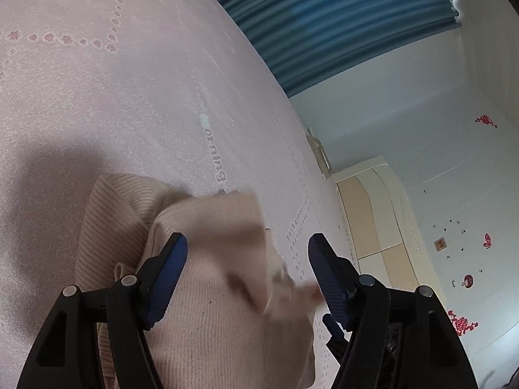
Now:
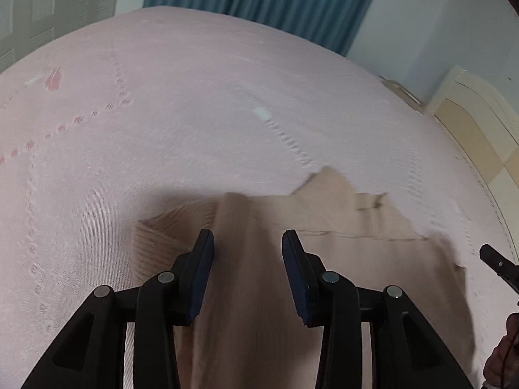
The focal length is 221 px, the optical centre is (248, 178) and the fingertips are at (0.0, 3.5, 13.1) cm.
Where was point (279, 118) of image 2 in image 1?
[215, 131]
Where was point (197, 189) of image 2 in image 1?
[139, 165]
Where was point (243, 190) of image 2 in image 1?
[170, 181]
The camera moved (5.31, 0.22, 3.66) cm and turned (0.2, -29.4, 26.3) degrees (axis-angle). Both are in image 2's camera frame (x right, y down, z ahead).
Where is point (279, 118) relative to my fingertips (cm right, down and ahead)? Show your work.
Same point in image 1: (215, 131)
Lens distortion: too large to triangulate
Depth ~ 33.3 cm
Right of the camera ~ 4.9 cm
Down from the camera ~ -9.4 cm
Offset = (right, down, depth) - fingertips = (4.9, -9.4, 33.3) - (0.0, 3.5, 13.1) = (4.9, -12.9, 20.2) cm
Between the fingers? no
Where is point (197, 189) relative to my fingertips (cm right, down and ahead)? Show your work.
Same point in image 1: (139, 165)
Lens distortion: too large to triangulate
Depth ~ 20.1 cm
Right of the camera ~ -4.8 cm
Down from the camera ~ 1.0 cm
Offset = (right, down, depth) - fingertips = (-4.8, 1.0, 20.1) - (0.0, 3.5, 13.1) = (-4.8, -2.5, 7.0) cm
Between the fingers? no
